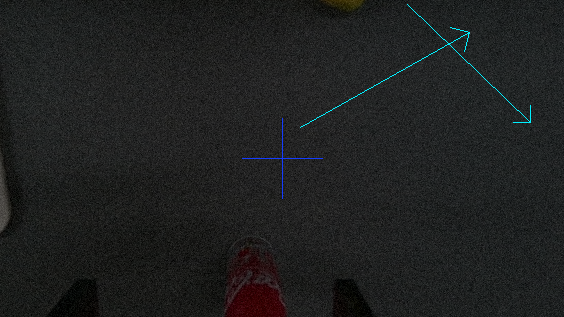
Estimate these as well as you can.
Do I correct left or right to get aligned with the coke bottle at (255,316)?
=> Right.
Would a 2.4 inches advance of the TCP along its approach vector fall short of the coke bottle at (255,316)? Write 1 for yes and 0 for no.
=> 1
